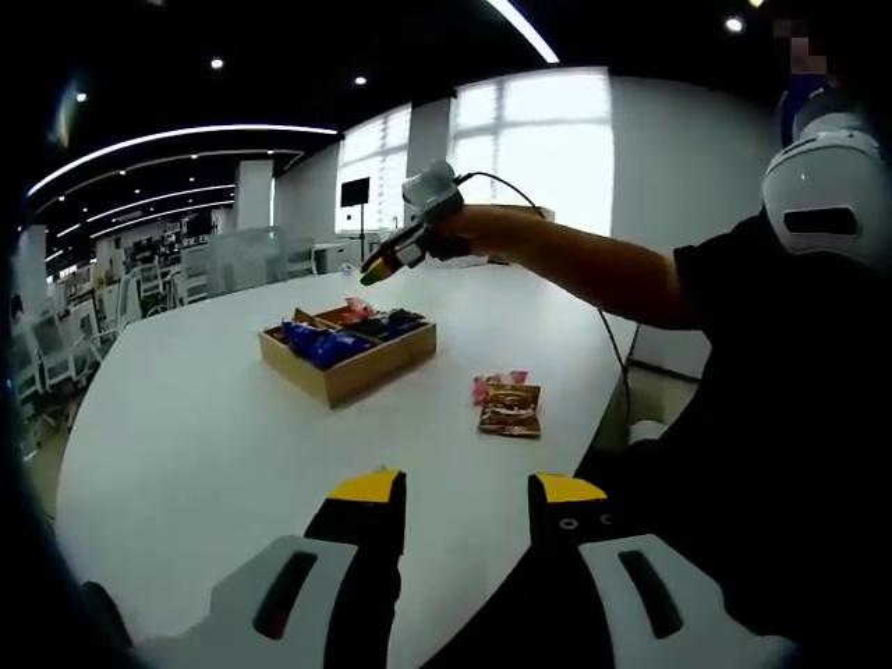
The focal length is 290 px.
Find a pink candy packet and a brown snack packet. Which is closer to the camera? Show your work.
Pink candy packet: pixel (516, 377), depth ≈ 34.3 cm
Brown snack packet: pixel (512, 404), depth ≈ 30.4 cm
Depths: 30.4 < 34.3
Closer to the camera: brown snack packet
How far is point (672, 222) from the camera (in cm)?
167.5
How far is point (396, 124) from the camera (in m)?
3.015
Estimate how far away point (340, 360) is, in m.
0.308
